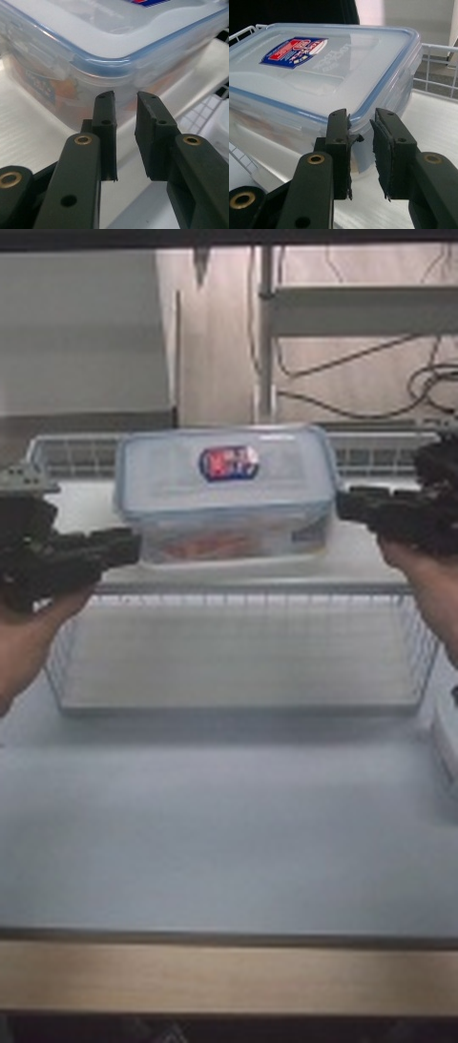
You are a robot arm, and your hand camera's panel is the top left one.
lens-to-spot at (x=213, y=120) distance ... 43 cm
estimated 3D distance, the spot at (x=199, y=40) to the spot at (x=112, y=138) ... 14 cm
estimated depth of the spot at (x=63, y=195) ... 5 cm
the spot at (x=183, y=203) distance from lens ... 7 cm
